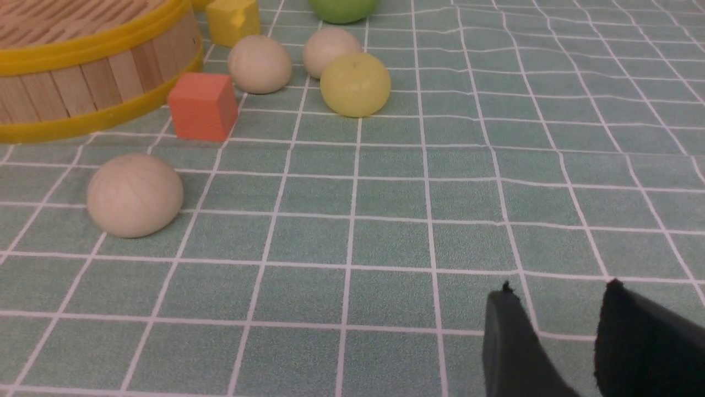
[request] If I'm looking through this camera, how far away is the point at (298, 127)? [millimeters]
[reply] Roughly 385 mm.
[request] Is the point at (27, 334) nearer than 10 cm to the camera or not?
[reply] No.
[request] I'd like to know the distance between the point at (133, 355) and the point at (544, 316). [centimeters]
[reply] Roughly 20.6 cm.
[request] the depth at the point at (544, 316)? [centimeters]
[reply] Roughly 25.9 cm.
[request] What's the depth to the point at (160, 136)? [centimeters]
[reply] Roughly 37.4 cm.
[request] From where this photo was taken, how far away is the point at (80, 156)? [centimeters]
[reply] Roughly 35.5 cm.
